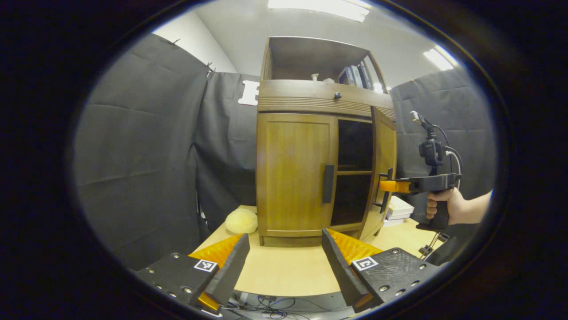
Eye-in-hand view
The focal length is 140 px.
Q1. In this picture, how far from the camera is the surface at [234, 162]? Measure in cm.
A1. 77.8 centimeters

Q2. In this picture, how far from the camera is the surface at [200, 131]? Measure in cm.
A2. 73.3 centimeters

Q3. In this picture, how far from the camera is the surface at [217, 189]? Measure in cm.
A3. 77.5 centimeters

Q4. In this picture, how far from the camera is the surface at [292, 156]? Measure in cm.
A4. 32.7 centimeters

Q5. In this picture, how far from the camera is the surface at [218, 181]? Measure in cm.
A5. 77.4 centimeters

